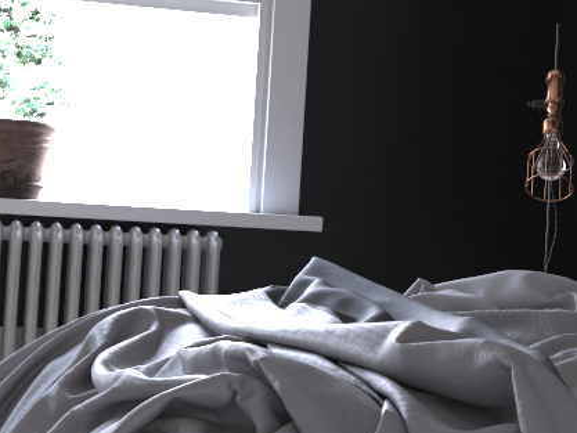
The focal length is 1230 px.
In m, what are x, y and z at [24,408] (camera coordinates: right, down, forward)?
(-0.59, 0.43, 2.76)

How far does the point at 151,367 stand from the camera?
90.7 inches

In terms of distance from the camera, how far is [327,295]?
9.13ft

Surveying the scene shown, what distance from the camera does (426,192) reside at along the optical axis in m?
6.11

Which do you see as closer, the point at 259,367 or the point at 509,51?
the point at 259,367

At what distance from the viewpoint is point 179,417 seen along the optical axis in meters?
1.79

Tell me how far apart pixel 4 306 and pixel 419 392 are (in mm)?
3820

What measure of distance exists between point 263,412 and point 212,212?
12.5 feet

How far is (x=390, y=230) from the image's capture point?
606cm

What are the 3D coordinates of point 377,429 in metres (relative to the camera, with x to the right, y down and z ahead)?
(0.12, 0.28, 1.66)

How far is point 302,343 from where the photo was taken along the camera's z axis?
6.88 feet

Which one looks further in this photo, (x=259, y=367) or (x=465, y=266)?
(x=465, y=266)

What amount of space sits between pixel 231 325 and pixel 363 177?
3.65m

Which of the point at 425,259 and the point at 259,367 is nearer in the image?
the point at 259,367

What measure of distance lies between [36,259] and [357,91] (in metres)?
1.80

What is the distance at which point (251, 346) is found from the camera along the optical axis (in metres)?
1.83

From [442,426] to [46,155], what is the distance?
3.96 m

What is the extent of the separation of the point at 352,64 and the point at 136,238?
56.6 inches

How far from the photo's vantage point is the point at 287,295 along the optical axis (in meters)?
3.00

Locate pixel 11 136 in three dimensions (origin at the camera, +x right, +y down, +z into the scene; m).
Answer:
(-1.19, -0.35, 5.25)

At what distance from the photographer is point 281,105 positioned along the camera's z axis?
5761mm
